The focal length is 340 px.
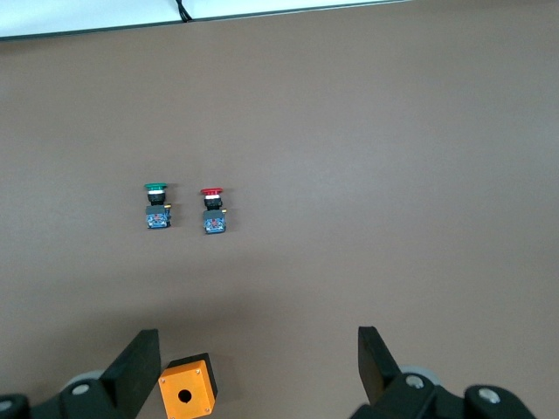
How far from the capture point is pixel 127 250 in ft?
1.999

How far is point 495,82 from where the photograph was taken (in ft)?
2.026

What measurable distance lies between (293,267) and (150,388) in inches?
19.13

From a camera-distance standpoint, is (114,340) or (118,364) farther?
(114,340)

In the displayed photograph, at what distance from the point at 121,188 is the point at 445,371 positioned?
681 mm

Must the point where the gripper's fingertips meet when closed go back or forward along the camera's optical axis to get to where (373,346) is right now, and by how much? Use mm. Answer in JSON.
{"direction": "back", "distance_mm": 35}

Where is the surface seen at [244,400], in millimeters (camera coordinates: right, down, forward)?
(-68, 347, 614)

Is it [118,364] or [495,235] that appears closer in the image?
[118,364]

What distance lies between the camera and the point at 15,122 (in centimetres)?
60.4

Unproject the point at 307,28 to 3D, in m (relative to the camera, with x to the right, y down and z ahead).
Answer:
(0.048, -0.333, 0.612)

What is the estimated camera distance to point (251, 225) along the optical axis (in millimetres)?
614

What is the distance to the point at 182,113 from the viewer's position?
61.0 cm

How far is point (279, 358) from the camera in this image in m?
0.615

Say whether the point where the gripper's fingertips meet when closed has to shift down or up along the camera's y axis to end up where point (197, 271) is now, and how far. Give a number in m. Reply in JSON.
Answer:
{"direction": "down", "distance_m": 0.049}

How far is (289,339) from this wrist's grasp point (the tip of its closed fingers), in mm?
484

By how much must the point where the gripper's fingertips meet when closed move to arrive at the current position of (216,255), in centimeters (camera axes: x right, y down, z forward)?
(-10.8, 2.1, 44.9)

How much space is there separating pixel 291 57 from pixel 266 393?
0.616 metres

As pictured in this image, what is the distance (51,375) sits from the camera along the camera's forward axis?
0.605 meters

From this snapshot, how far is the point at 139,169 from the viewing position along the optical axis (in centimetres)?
60.9

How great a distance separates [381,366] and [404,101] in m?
0.593

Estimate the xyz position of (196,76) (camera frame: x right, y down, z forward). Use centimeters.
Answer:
(-15.5, -24.4, 61.0)

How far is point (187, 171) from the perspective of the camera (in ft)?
2.005

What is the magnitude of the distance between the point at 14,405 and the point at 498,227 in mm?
708
